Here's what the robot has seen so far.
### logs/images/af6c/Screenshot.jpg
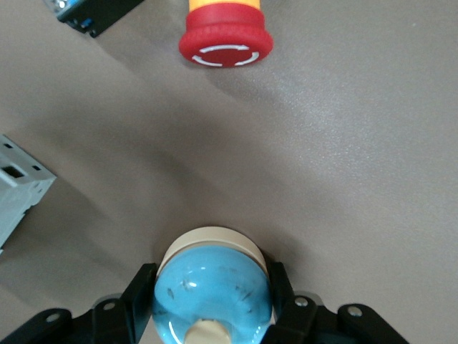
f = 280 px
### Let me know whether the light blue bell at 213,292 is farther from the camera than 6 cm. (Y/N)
Y

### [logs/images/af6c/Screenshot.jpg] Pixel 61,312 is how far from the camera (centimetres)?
10.6 cm

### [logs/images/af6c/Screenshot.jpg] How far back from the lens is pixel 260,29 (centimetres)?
10.2 cm

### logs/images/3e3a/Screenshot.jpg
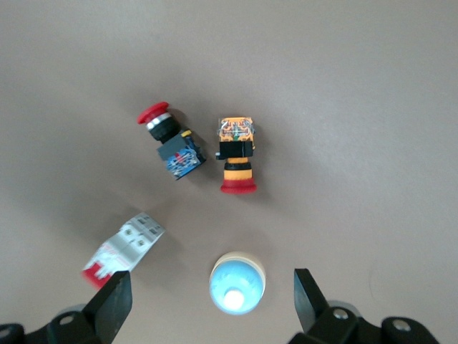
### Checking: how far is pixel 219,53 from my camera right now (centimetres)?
28.8 cm

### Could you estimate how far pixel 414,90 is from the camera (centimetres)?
26.5 cm

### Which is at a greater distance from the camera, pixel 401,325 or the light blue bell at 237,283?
The light blue bell at 237,283

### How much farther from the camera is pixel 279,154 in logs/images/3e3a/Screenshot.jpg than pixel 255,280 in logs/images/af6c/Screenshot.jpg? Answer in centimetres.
17.0 cm

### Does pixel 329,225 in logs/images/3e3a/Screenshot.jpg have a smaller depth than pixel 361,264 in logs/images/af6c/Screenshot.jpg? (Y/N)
N

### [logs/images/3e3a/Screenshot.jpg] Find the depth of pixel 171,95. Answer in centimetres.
30.3 cm

